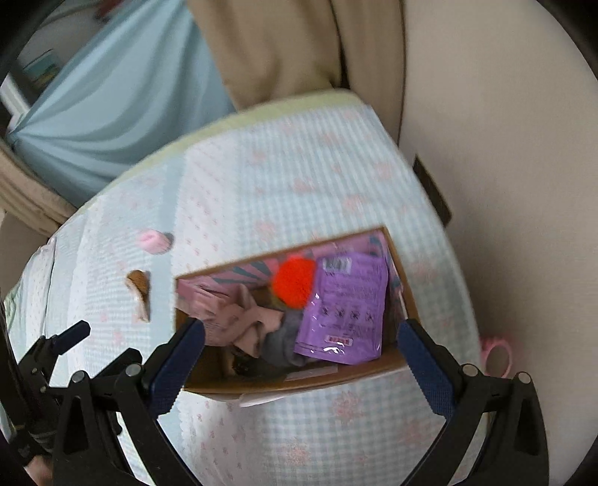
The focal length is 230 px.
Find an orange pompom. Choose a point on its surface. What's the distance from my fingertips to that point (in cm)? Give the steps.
Where the fingertips would meet: at (301, 318), depth ≈ 12.9 cm
Orange pompom: at (293, 282), depth ≈ 30.1 cm
Ahead = object depth − fingertip depth = 30.1 − 12.9 = 17.2 cm
Right of the fingertips ≈ -0.8 cm
Down from the fingertips ≈ 0.1 cm
Total distance = √(ahead² + right² + down²) = √(17.2² + (-0.8)² + 0.1²) = 17.2 cm
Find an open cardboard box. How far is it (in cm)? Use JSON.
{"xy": [407, 299], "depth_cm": 24.1}
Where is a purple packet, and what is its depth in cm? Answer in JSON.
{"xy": [348, 310], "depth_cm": 28.5}
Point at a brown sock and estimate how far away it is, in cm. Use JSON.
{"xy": [140, 295], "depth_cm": 41.9}
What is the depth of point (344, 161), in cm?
45.9
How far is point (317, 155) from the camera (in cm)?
48.0
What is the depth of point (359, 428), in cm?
26.4
